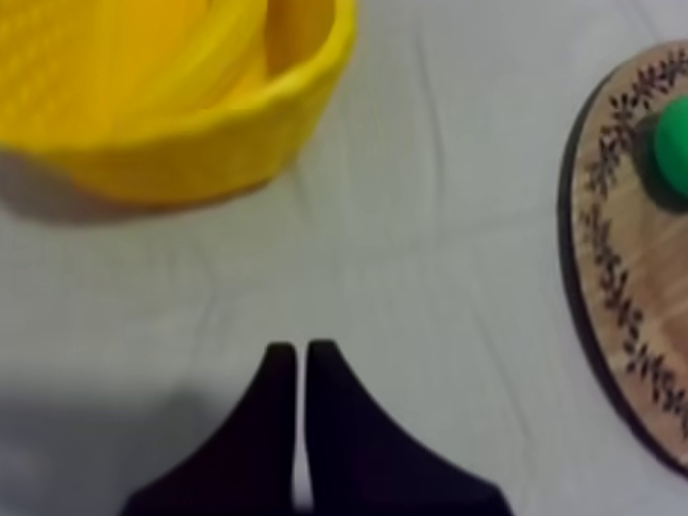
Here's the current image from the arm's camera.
[request] If you stretched a string from the spot at (433, 219) straight to the spot at (465, 302), how long would it be?
[reply] Around 0.052 m.
[request] Estimate, in the real 3D scene, the distance from the banana at pixel (187, 49) to the spot at (76, 276).
[reply] Around 0.160 m.
[request] Tell me how far into the scene the spot at (90, 270) sits, measured from the camera.
[reply] Around 0.325 m.
[request] How far does the spot at (90, 270) sit from the spot at (369, 228)?
[reply] Around 0.167 m.
[request] If I'm looking through this camera, how far away is the banana at pixel (187, 49)?
[reply] Around 0.351 m.
[request] I'm checking: the spot at (614, 439) further than 0.1 m from the camera? (Y/N)
[reply] Y.
